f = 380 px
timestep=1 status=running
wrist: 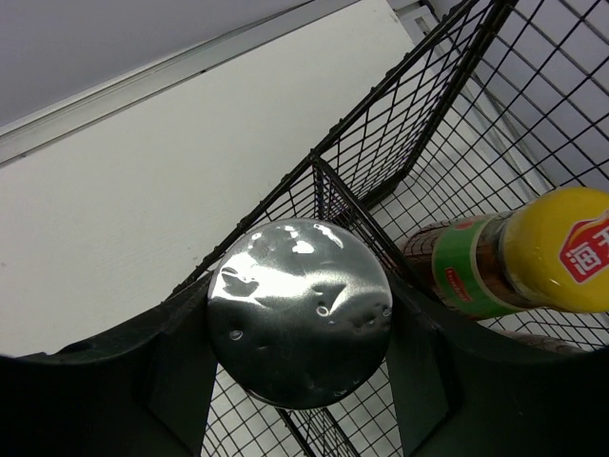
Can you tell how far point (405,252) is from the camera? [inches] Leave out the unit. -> 7.3
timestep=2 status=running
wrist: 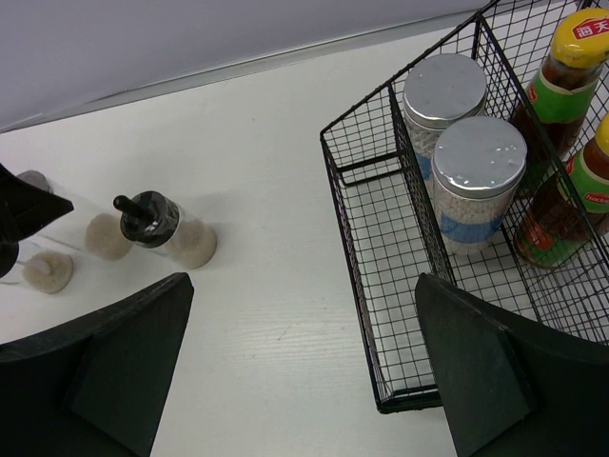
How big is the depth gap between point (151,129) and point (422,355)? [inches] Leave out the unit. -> 9.6
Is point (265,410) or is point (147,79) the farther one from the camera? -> point (147,79)
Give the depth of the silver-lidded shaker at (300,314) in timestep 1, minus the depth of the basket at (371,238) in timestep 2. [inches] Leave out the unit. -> -12.9
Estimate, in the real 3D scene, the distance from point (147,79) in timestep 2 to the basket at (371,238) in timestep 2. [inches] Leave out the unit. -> 20.3
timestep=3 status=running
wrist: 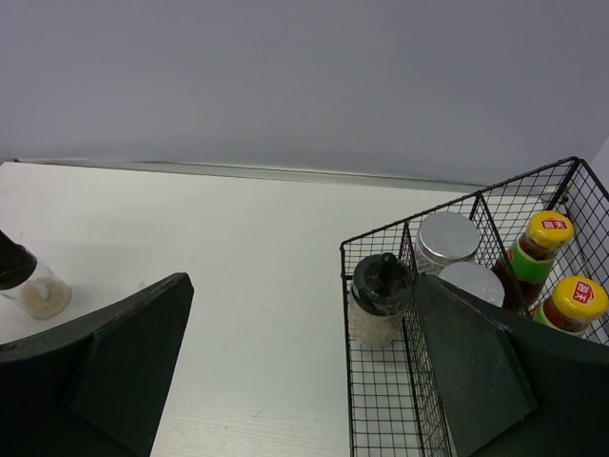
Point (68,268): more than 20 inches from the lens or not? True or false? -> true
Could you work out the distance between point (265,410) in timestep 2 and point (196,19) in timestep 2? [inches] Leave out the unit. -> 21.4
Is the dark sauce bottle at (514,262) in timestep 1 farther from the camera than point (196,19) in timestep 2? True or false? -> false
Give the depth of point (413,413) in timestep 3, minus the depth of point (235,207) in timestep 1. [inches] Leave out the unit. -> 3.6
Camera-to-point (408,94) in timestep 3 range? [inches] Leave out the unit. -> 22.4
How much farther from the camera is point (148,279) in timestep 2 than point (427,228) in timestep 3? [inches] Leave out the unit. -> 5.6
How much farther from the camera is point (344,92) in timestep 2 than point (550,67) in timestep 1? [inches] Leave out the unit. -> 8.7
